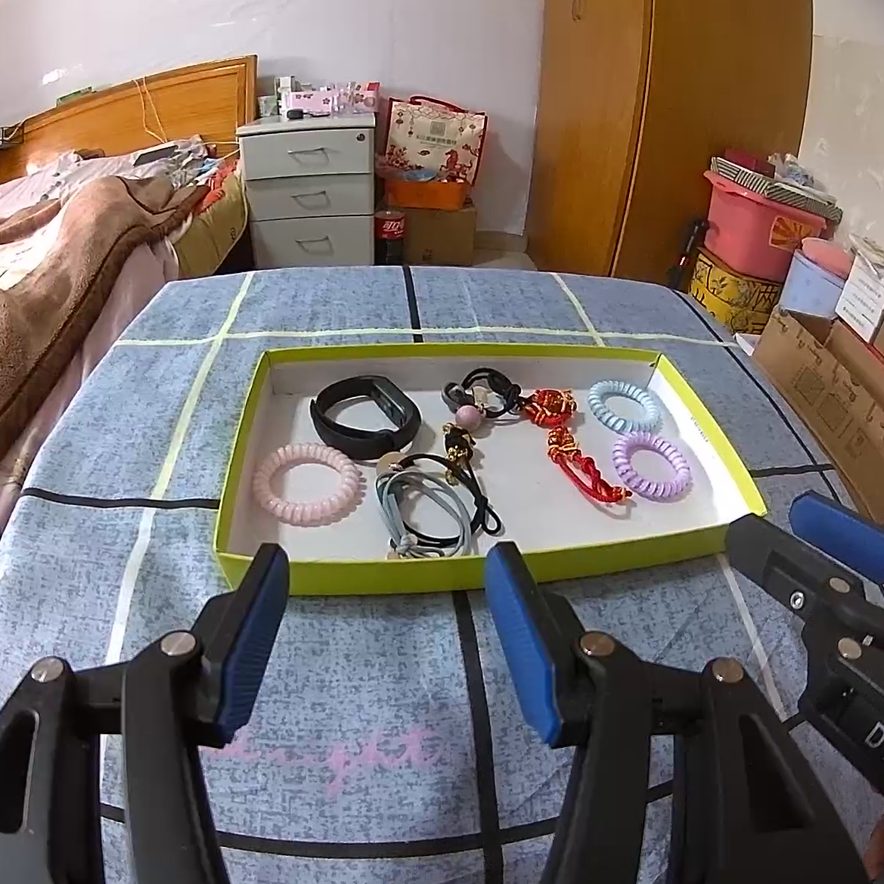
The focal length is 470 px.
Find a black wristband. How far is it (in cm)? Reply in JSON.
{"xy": [360, 443], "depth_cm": 24.6}
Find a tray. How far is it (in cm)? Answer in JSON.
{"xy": [566, 535], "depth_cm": 21.8}
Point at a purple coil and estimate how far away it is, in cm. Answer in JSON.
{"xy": [641, 440], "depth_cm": 26.0}
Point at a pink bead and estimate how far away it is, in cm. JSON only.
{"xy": [469, 416], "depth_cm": 26.5}
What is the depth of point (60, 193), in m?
1.091
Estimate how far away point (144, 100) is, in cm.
124.4
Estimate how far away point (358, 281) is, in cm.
41.9
